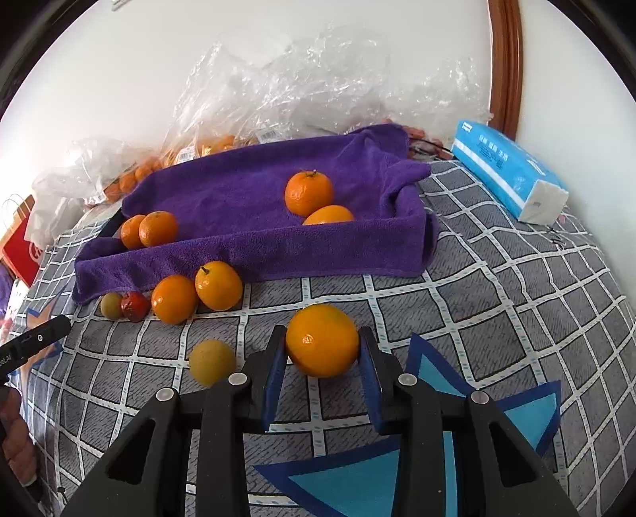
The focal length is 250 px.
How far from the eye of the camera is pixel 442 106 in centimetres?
31.4

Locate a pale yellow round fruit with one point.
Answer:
(212, 361)

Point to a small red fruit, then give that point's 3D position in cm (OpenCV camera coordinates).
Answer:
(135,306), at (-14.4, 2.7, 14.6)

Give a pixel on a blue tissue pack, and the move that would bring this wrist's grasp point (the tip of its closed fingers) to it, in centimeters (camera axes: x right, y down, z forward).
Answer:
[505,167], offset (19.3, -14.7, 6.1)

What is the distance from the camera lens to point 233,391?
2.66 inches

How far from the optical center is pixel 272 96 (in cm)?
29.7

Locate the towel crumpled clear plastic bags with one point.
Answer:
(302, 79)

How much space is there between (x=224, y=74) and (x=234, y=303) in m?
0.388

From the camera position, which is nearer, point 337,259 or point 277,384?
point 277,384

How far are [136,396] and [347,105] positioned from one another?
0.389 metres

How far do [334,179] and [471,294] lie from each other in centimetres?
18.9

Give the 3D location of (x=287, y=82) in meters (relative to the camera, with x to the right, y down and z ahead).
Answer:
(-0.052, -0.274, 0.274)

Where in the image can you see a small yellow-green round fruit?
[111, 306]

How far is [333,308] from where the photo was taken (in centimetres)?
11.1

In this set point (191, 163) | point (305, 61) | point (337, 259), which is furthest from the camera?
point (191, 163)

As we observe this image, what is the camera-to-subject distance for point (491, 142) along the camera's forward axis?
0.201 metres

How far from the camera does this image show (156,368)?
124mm

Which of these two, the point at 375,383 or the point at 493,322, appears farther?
the point at 493,322

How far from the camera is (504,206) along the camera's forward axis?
0.204 metres

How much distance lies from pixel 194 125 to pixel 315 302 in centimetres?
39.6

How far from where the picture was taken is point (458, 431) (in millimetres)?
59

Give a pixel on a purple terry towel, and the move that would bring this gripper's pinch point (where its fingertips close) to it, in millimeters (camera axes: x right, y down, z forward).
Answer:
(247, 199), offset (-83, -114, 118)

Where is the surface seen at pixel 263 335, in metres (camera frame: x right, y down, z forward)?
(-0.035, 0.038, 0.139)
